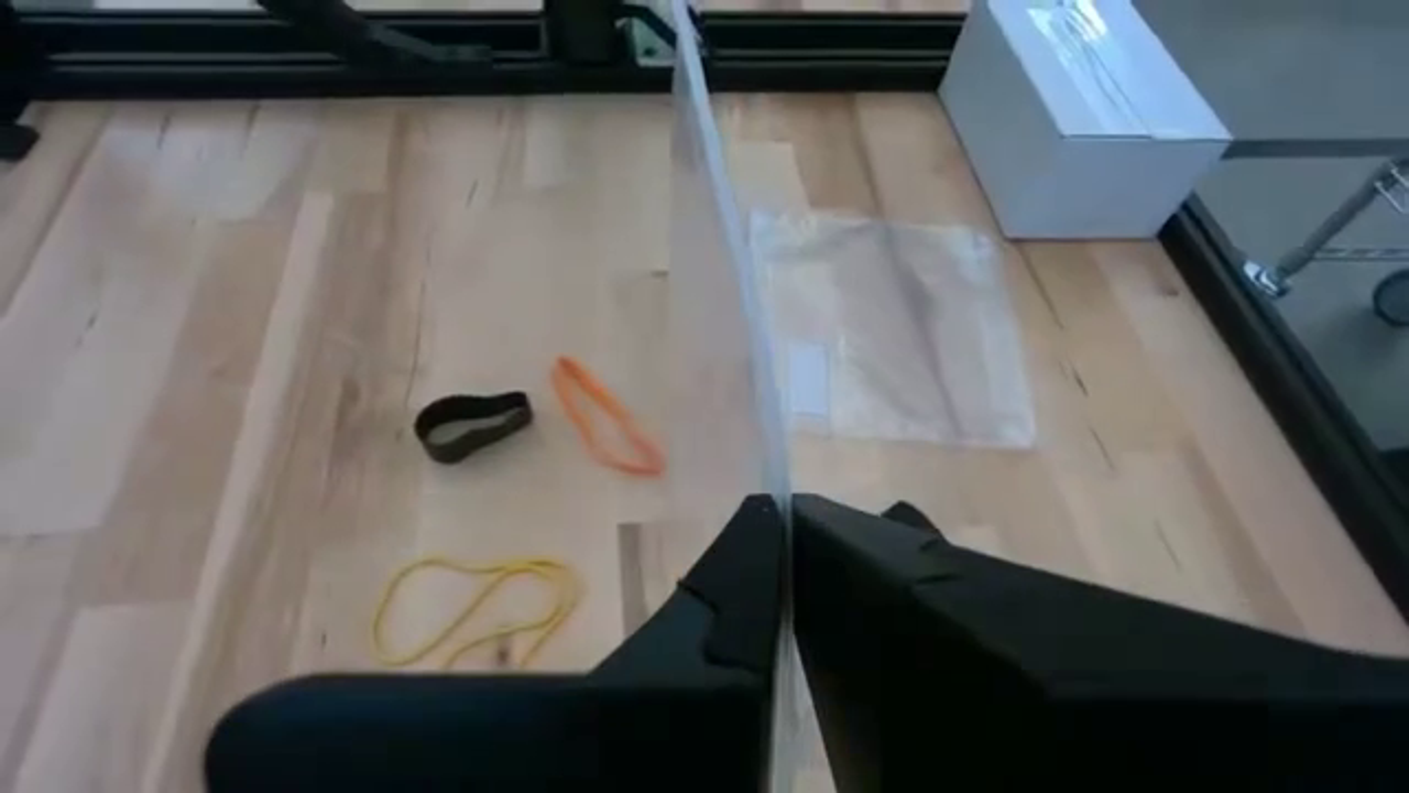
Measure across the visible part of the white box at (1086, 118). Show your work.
Real size ≈ 15.9 cm
Edge pixels: (952, 118), (1218, 118)
Size in pixels = 1218 − 952 = 266 px
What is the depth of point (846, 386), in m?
0.381
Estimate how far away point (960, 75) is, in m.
0.500
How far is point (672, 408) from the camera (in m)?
0.366
